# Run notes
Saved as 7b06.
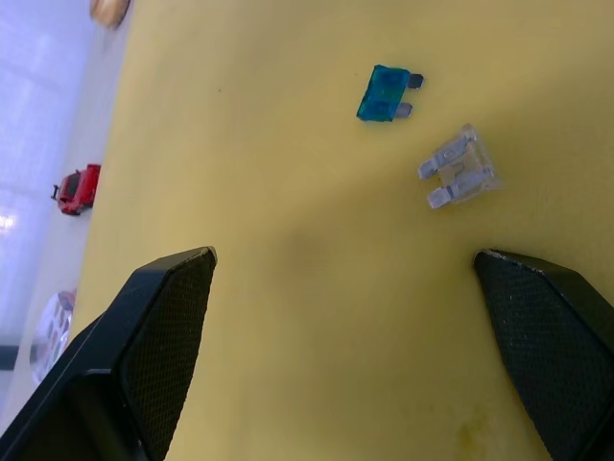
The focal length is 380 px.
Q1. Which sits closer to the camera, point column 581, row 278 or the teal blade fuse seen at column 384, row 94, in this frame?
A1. Point column 581, row 278.

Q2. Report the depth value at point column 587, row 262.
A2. Approximately 0.082 m.

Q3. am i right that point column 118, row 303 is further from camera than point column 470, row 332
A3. No.

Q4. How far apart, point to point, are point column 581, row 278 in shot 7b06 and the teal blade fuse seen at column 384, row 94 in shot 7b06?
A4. Approximately 0.071 m.

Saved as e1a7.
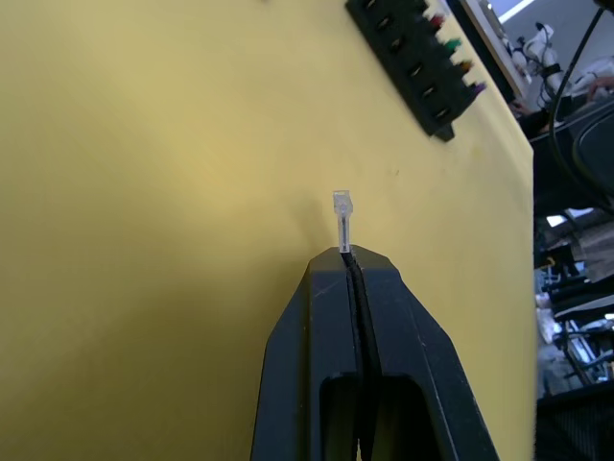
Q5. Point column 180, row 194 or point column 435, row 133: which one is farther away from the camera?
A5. Point column 435, row 133.

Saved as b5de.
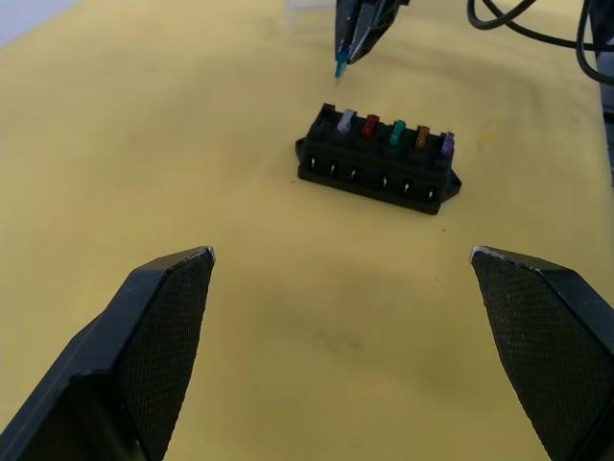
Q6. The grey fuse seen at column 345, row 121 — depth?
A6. Approximately 0.236 m.

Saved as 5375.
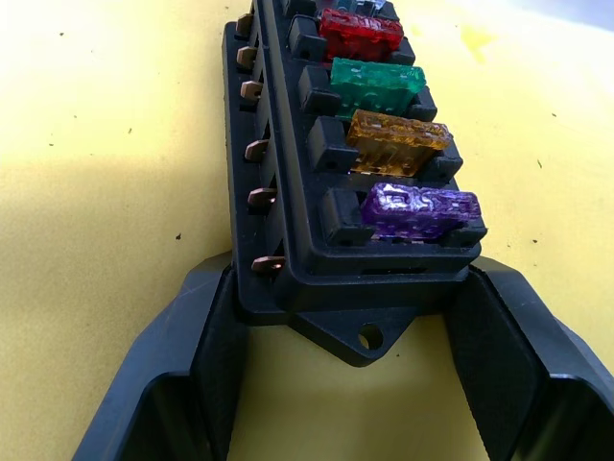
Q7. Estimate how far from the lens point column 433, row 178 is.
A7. Approximately 0.087 m.

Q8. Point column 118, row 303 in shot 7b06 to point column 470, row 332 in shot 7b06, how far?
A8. Approximately 0.078 m.

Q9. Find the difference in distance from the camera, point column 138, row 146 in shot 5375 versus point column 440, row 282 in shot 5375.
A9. Approximately 0.026 m.

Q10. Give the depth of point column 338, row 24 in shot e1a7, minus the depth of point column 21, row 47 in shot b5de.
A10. -0.115 m.

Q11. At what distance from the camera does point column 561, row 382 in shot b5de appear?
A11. Approximately 0.067 m.

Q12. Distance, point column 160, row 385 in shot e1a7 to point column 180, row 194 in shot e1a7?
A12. Approximately 0.043 m.

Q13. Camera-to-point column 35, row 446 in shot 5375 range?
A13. Approximately 0.067 m.

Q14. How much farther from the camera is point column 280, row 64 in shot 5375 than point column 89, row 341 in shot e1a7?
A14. 0.022 m.

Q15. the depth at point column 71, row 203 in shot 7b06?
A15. Approximately 0.412 m.

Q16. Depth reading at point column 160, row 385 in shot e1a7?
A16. Approximately 0.073 m.

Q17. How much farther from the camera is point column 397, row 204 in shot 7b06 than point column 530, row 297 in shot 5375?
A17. 0.037 m.

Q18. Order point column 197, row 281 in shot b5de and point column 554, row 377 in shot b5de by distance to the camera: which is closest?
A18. Point column 554, row 377 in shot b5de.

